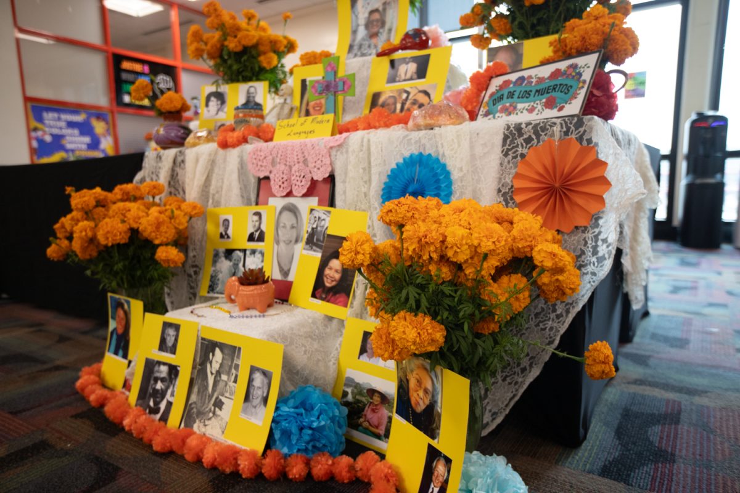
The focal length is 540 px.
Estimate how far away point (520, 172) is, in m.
1.016
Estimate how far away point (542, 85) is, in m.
1.084
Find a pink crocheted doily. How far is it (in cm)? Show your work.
Position in the image: (293, 162)
Endpoints: (250, 171), (348, 135)
Apparent span = sqrt((348 - 250)^2 + (171 - 135)^2) = 104 px
Actual span: about 26.2 cm
Distance from the camera = focal length * actual span / apparent span = 540 * 26.2 / 104 = 136.0 cm
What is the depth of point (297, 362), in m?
1.151
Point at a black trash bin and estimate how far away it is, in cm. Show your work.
Position in the image: (703, 180)
Endpoints: (700, 248), (707, 111)
Apparent span = sqrt((707 - 700)^2 + (248 - 111)^2) = 137 px
Actual span: about 88.1 cm
Distance from the camera = focal length * actual span / apparent span = 540 * 88.1 / 137 = 347.3 cm
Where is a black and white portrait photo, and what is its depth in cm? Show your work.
Position in the image: (212, 389)
Endpoints: (203, 434), (221, 342)
Apparent span = sqrt((221 - 203)^2 + (434 - 342)^2) = 94 px
Actual span: about 19.9 cm
Distance from the camera = focal length * actual span / apparent span = 540 * 19.9 / 94 = 114.3 cm
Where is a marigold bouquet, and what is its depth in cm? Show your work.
Position in the image: (462, 283)
Endpoints: (340, 259), (606, 345)
Apparent span = sqrt((606 - 340)^2 + (345 - 259)^2) = 280 px
Actual span: about 41.8 cm
Distance from the camera = focal length * actual span / apparent span = 540 * 41.8 / 280 = 80.6 cm
